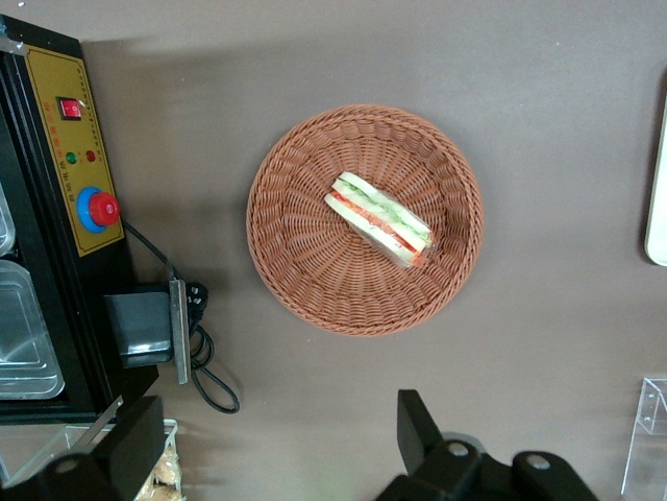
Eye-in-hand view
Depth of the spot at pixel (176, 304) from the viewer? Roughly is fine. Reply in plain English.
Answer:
I'd estimate 53cm.
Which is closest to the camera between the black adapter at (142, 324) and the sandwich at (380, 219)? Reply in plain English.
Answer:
the sandwich
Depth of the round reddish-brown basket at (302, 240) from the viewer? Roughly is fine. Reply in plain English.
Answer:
Depth: 55cm.
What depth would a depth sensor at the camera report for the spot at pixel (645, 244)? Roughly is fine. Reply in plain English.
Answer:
The depth is 53cm.
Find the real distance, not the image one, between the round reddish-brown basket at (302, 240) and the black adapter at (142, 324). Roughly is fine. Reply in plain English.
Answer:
About 24cm, straight-line.
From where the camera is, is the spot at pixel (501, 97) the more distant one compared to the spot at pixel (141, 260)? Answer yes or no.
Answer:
No.
